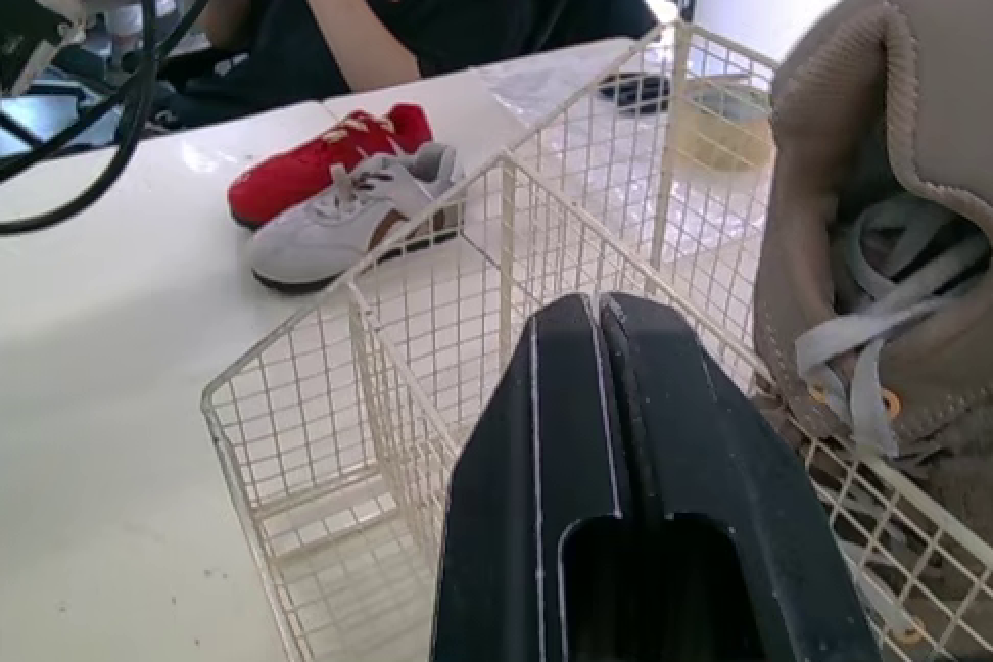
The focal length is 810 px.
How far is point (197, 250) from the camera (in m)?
0.566
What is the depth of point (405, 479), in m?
0.396
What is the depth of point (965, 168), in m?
0.126
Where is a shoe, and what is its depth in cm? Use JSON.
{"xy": [295, 176], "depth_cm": 58.4}
